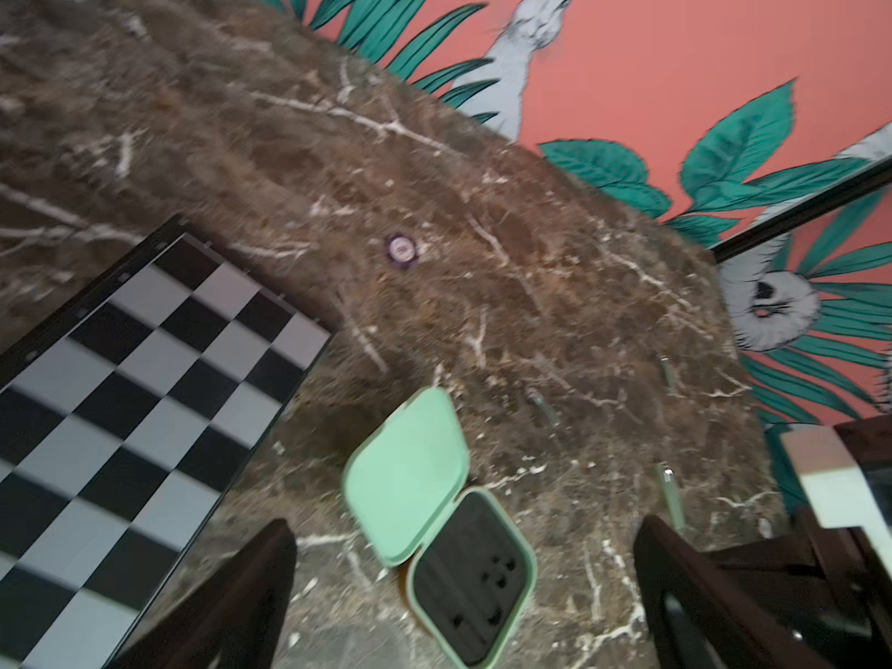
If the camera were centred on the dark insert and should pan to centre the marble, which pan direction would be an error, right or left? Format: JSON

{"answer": "right"}

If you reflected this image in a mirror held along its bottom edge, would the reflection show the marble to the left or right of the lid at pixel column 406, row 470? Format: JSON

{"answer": "left"}

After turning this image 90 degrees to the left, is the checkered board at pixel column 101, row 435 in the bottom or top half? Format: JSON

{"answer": "bottom"}

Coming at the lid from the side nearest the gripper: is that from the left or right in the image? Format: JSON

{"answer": "right"}

